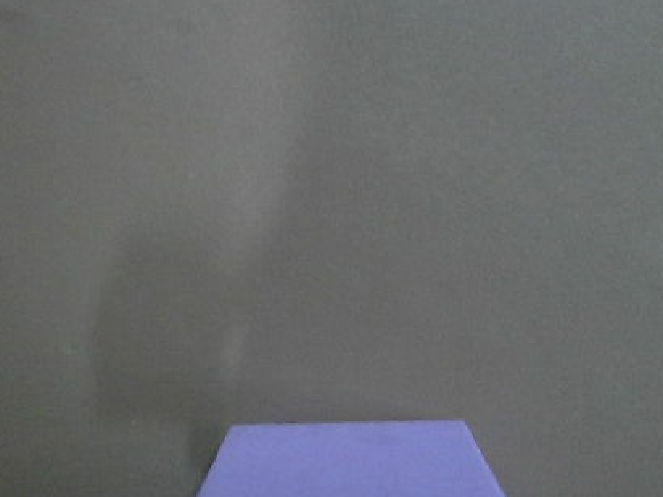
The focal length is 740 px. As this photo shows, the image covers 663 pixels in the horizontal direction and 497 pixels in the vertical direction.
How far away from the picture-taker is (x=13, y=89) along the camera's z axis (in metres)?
0.191

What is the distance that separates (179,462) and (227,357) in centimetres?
3.0

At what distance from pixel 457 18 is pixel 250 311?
9.2 centimetres

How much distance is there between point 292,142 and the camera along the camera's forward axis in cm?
19.0

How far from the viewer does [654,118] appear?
18.8 cm

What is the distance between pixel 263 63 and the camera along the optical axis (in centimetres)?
18.9

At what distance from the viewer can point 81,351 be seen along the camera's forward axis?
0.642 feet

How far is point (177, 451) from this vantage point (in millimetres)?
197

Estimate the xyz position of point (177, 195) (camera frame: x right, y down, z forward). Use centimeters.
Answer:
(-4.0, -1.4, 19.2)

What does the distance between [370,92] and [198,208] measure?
0.054m

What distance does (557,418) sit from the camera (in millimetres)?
194

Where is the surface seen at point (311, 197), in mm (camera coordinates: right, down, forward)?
(-5, -13, 191)

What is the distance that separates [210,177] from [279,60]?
3.5 cm

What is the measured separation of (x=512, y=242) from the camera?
19.1 cm

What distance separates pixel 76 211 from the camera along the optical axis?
0.193 metres

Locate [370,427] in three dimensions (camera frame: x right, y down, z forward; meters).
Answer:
(0.010, 0.045, 0.191)

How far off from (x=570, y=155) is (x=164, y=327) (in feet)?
0.371
